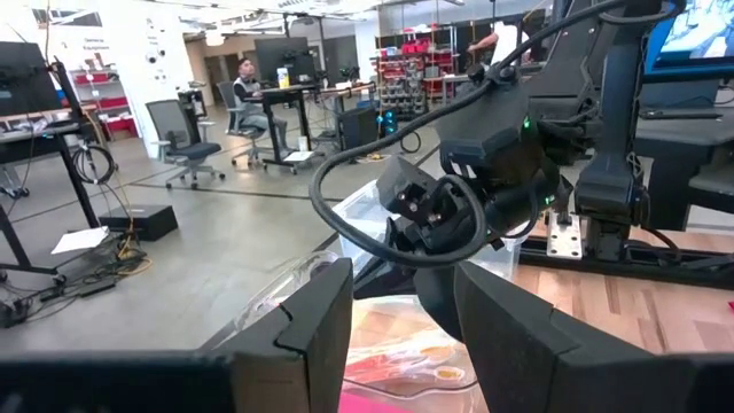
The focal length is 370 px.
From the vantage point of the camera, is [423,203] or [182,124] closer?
[423,203]

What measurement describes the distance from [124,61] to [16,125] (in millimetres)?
2881

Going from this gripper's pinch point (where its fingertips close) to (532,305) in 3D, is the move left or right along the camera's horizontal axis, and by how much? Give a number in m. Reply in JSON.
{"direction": "right", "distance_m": 0.023}

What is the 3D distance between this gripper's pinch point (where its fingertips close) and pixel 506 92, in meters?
0.204

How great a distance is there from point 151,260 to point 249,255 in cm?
72.2

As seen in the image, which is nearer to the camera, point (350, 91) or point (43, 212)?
point (43, 212)

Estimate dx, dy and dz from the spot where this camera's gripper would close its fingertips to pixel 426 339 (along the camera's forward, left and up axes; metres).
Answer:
(0.306, -0.052, -0.126)

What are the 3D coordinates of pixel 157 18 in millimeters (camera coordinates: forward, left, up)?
(4821, 2790, 2507)

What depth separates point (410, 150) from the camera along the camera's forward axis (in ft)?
14.924

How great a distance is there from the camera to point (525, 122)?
244mm

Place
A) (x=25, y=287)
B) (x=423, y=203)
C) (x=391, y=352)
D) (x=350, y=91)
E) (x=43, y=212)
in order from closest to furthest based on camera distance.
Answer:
(x=423, y=203) < (x=391, y=352) < (x=25, y=287) < (x=43, y=212) < (x=350, y=91)

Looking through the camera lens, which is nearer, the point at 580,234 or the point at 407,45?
the point at 580,234

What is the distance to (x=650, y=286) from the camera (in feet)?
1.694

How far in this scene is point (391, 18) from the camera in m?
5.246

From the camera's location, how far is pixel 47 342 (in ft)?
6.281

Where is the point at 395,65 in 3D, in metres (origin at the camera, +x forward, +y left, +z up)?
(5.279, -0.353, 2.051)

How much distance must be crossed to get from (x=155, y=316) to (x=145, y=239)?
1.122 meters

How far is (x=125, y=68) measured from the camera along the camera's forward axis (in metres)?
4.624

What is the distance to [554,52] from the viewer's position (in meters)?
0.362

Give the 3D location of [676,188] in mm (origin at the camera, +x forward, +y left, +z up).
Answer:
(736, -613, 43)

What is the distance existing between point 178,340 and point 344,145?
313.9 cm

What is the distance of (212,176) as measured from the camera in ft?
14.529

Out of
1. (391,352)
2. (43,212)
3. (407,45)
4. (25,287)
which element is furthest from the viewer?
(407,45)

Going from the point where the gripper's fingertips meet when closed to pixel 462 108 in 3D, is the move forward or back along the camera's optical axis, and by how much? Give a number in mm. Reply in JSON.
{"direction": "forward", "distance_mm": 169}

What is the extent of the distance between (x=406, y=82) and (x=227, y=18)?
269.5 cm

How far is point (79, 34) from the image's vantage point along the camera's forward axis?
473.6 centimetres

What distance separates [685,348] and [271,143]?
184.64 inches
